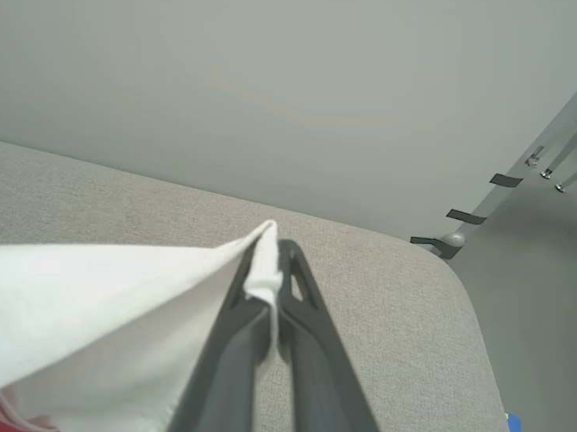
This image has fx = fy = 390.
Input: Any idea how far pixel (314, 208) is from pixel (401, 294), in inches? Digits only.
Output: 12.5
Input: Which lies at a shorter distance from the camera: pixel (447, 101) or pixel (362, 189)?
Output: pixel (447, 101)
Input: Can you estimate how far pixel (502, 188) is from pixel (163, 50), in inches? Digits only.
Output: 22.6
